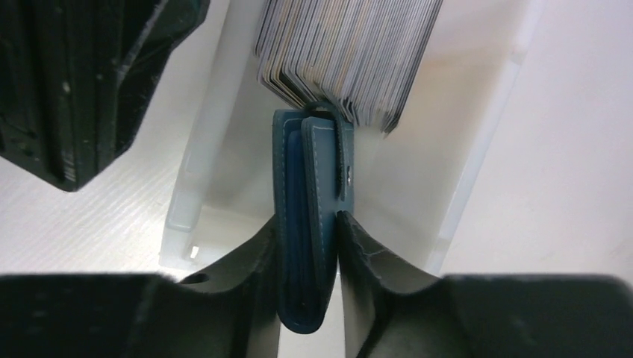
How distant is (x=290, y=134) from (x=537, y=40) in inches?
8.84

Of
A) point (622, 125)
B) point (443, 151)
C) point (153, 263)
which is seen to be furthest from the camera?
point (622, 125)

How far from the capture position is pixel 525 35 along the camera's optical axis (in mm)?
137

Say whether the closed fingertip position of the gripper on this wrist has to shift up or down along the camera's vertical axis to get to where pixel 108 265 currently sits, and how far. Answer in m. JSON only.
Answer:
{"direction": "down", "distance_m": 0.032}

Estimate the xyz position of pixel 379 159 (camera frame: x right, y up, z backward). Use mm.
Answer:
(41, 13, -204)

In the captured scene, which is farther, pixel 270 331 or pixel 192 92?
pixel 192 92

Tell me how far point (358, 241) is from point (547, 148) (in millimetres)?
240

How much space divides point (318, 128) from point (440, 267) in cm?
9.0

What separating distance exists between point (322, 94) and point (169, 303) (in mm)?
99

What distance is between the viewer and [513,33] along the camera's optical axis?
13.6 cm

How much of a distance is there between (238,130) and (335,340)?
16.9 cm

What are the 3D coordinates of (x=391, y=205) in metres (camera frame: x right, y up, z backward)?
(0.043, -0.014, -0.181)

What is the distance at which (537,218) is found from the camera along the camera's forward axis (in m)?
0.276

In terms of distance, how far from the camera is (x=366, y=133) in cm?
20.7

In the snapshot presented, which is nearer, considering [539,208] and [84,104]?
[84,104]

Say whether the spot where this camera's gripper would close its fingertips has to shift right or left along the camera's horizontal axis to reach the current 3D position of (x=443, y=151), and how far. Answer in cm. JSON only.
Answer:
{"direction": "right", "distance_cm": 6.3}

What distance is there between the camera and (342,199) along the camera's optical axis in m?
0.135

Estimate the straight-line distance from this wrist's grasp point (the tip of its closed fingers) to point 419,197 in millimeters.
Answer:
56

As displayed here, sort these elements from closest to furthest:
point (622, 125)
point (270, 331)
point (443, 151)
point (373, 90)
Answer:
point (270, 331), point (373, 90), point (443, 151), point (622, 125)

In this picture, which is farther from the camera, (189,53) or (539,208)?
(539,208)

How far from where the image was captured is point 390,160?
19.3 centimetres

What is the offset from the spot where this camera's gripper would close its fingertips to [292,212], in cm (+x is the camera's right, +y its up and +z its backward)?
(-0.6, 0.5, 3.4)

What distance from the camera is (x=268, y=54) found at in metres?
0.107

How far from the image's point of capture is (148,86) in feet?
0.305

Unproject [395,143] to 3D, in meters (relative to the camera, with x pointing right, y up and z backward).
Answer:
(0.047, 0.022, -0.190)

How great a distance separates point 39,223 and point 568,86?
367 mm

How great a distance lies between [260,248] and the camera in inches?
3.80
